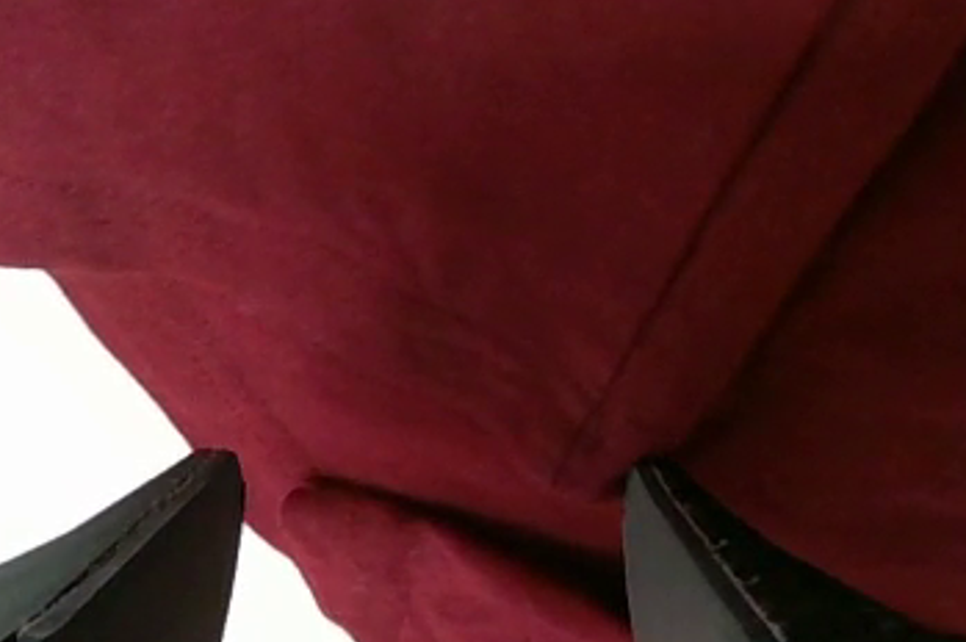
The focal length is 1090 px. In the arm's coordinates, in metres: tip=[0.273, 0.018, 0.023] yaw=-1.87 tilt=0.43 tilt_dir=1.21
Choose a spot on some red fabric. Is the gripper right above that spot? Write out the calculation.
Red fabric: pixel (823, 95)
Where the gripper would land: (454, 431)
Gap right in the image ≈ 0.036 m
Gap up in the image ≈ 0.069 m
Image right, in the arm's axes = (cos(yaw), sin(yaw)) = (cos(-1.87), sin(-1.87)) = (-0.295, -0.956)
Image up, in the arm's axes = (-sin(yaw), cos(yaw)) = (0.956, -0.295)
Move = gap right * image right + gap up * image up = 0.036 * (-0.295, -0.956) + 0.069 * (0.956, -0.295) = (0.055, -0.055) m
New position = tip + move = (0.273, 0.018) + (0.055, -0.055) = (0.328, -0.037) m
Distance to move = sqrt(0.055^2 + (-0.055)^2) = 0.078 m
Lined up (within 0.02 m)? 0.078 >= 0.02, so no
